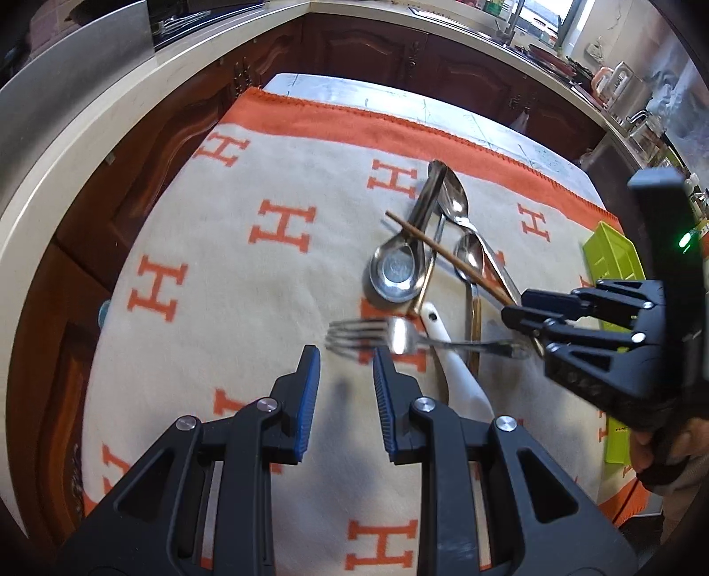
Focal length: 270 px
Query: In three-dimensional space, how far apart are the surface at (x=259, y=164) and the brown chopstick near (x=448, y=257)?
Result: 18.1 cm
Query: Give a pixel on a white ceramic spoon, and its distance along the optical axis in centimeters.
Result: (x=448, y=355), 16.1 cm
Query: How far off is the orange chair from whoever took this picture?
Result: Not found
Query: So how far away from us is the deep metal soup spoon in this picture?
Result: 18.5 cm
